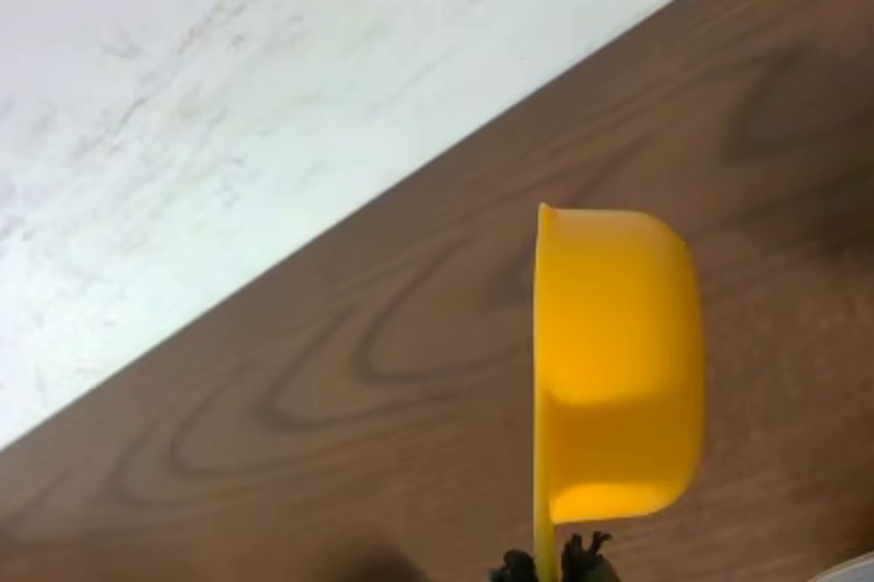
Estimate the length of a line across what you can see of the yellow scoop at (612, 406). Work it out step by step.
Real size ≈ 2.4 cm
Opposite edges: (534, 406), (702, 406)
Apparent size = 702 - 534 = 168 px
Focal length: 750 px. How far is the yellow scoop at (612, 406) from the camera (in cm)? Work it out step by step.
Distance = focal length * real size / apparent size = 750 * 2.4 / 168 = 10.7 cm
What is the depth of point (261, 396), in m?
0.490
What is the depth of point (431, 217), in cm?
43.5
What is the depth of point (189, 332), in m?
0.567
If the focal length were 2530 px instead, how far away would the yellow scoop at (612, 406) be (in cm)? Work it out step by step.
Distance = focal length * real size / apparent size = 2530 * 2.4 / 168 = 36.1 cm
